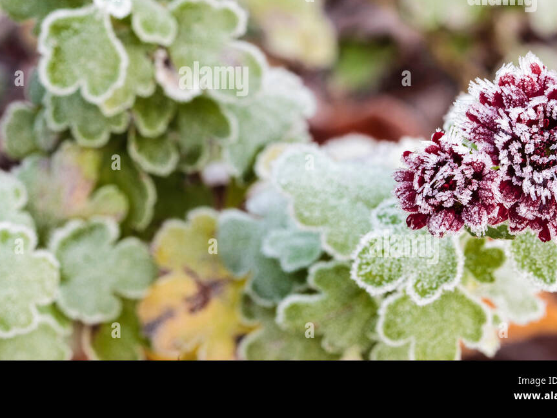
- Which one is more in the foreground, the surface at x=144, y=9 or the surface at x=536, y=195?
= surface at x=536, y=195
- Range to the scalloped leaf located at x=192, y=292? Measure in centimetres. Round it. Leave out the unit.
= 39
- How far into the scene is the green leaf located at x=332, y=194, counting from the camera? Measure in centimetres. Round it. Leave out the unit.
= 35
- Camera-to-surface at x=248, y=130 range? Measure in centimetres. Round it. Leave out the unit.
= 39
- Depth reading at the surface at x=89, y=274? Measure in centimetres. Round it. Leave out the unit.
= 38
